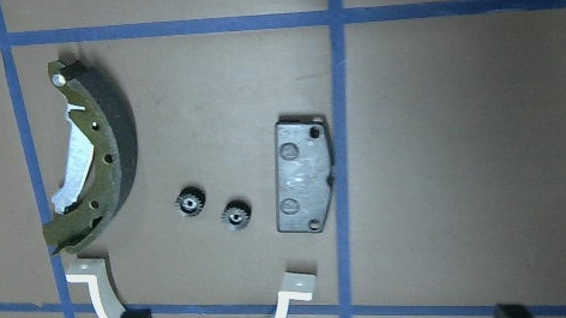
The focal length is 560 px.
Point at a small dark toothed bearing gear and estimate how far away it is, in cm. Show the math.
Pixel: (190, 201)
Opposite edges: (181, 211), (201, 190)
Size in the image = √((201 - 181)² + (211 - 190)²) = 29 px
Actual size ≈ 2.3 cm
Distance from the camera = focal length × actual size / size in the image = 560 × 2.3 / 29 = 44.4 cm
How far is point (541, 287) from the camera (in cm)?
42.6
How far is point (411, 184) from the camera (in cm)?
40.9
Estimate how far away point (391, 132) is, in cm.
39.7
